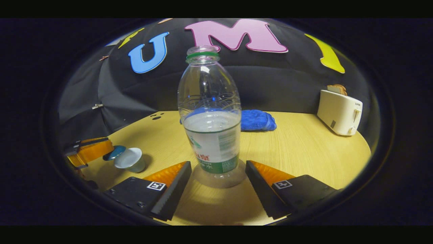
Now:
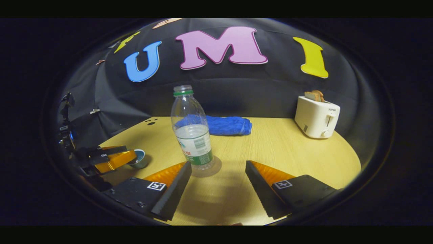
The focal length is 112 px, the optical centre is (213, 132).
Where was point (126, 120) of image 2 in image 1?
[130, 115]
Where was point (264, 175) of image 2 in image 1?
on the gripper
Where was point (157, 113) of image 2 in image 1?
[163, 107]
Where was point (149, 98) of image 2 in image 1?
[155, 90]
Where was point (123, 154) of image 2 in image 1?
moved
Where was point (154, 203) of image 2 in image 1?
on the gripper
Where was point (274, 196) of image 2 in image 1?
on the gripper
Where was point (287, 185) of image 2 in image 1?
on the gripper
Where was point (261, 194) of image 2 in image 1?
on the gripper
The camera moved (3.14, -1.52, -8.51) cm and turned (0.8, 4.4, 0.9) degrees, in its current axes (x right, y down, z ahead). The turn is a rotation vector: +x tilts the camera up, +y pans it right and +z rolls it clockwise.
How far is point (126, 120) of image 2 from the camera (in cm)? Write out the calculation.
Match in image 1: (130, 115)
Lens distortion: too large to triangulate
Estimated depth: about 65.9 cm
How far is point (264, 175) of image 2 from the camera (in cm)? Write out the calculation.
Match in image 1: it moves with the camera, so can't triangulate
Estimated depth: about 10.1 cm
